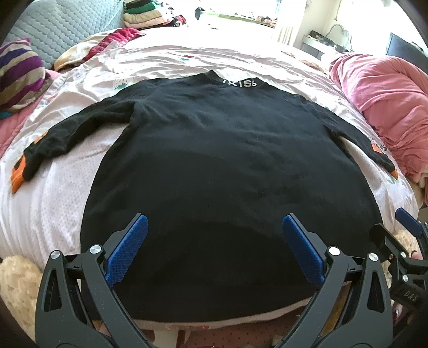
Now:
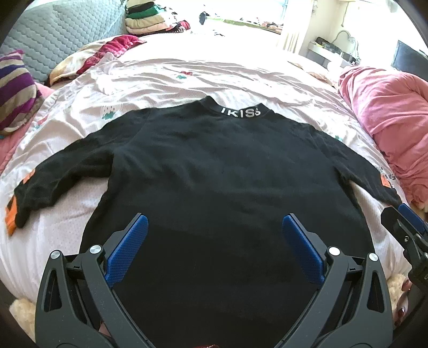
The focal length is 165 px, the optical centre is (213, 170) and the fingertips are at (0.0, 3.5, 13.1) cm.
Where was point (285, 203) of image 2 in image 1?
[283, 142]
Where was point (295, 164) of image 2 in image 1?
[288, 120]
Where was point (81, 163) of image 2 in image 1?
[102, 111]
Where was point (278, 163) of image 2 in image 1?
[274, 117]
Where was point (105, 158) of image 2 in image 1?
[126, 107]
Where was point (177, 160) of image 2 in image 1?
[189, 110]
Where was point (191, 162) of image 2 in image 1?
[201, 112]
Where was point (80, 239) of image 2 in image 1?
[95, 173]
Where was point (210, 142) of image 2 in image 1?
[215, 101]
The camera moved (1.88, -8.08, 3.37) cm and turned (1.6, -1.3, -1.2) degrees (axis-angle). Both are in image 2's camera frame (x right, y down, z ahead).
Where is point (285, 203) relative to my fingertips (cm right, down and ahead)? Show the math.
Match in image 1: (283, 142)
Lens distortion: too large to triangulate
Estimated depth ≈ 21.2 cm
Right of the camera ≈ 10.0 cm
Down from the camera ≈ 4.6 cm
Offset = (right, down, depth) - fingertips = (10.0, 4.6, 21.2) - (0.0, 3.5, 13.1) = (10.0, 1.1, 8.1) cm
Between the fingers? no
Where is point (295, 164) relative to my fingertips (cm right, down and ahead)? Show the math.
Match in image 1: (288, 120)
Lens distortion: too large to triangulate
Estimated depth ≈ 26.6 cm
Right of the camera ≈ 14.4 cm
Down from the camera ≈ -1.1 cm
Offset = (right, down, depth) - fingertips = (14.4, -1.1, 26.6) - (0.0, 3.5, 13.1) = (14.4, -4.6, 13.5) cm
Between the fingers? no
